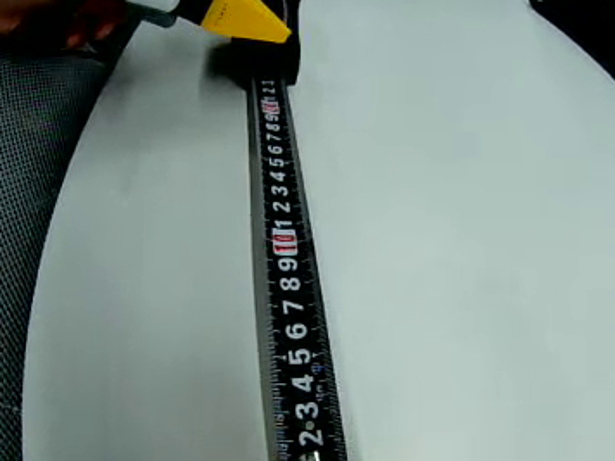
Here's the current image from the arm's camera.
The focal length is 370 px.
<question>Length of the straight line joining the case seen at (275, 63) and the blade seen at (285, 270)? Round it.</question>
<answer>About 6 in.</answer>
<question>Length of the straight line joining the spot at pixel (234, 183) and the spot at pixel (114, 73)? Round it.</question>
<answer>About 7 in.</answer>
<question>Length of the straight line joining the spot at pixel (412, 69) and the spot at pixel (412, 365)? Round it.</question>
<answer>About 8 in.</answer>
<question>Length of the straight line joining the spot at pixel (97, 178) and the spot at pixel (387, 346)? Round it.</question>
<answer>About 7 in.</answer>
